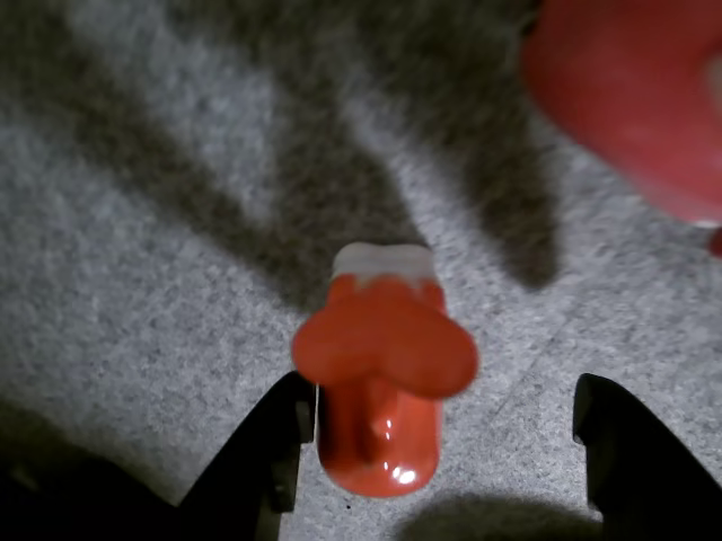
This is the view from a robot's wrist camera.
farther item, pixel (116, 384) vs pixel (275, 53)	pixel (116, 384)
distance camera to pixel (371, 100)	3.8 inches
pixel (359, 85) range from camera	3.8 inches
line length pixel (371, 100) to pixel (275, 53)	1.4 inches
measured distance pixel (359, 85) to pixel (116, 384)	8.2 inches
